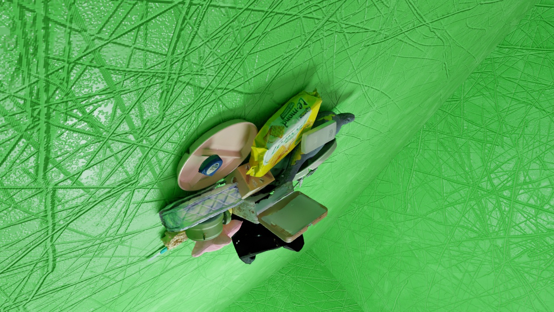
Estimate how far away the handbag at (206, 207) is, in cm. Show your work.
Endpoints: (162, 223), (238, 189)
Real span ≈ 21.6 cm
Span in pixels = √((238 − 162)² + (223 − 189)²) = 83 px
Focal length ≈ 400 px
Distance from the camera = focal length × real span ÷ span in pixels = 400 × 21.6 ÷ 83 = 104.1 cm
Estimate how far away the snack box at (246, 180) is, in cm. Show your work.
Endpoints: (225, 182), (274, 178)
Real span ≈ 13.8 cm
Span in pixels = √((274 − 225)² + (182 − 178)²) = 49 px
Distance from the camera = focal length × real span ÷ span in pixels = 400 × 13.8 ÷ 49 = 112.7 cm
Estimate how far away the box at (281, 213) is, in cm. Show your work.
Endpoints: (233, 214), (327, 209)
Real span ≈ 28.0 cm
Span in pixels = √((327 − 233)² + (214 − 209)²) = 94 px
Distance from the camera = focal length × real span ÷ span in pixels = 400 × 28.0 ÷ 94 = 119.1 cm
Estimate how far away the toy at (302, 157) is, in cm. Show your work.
Endpoints: (279, 183), (351, 113)
Real span ≈ 30.7 cm
Span in pixels = √((351 − 279)² + (183 − 113)²) = 100 px
Distance from the camera = focal length × real span ÷ span in pixels = 400 × 30.7 ÷ 100 = 122.8 cm
